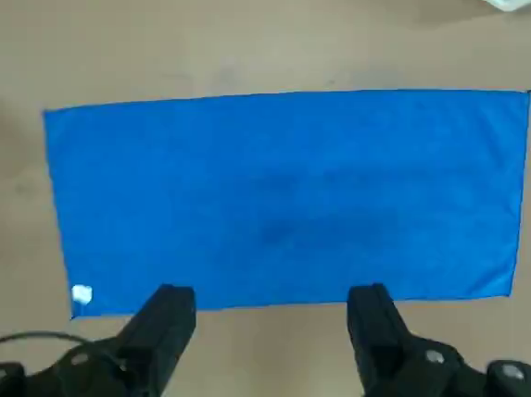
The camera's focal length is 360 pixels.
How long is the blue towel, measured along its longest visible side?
about 742 millimeters
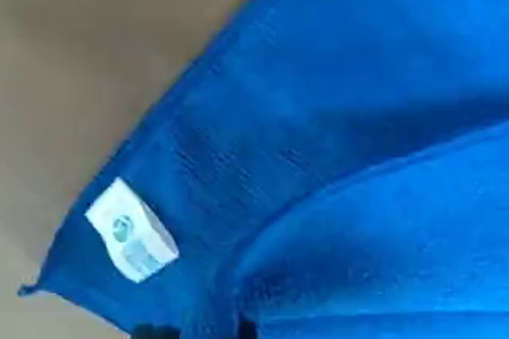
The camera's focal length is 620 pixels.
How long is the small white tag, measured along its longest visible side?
about 34 millimeters
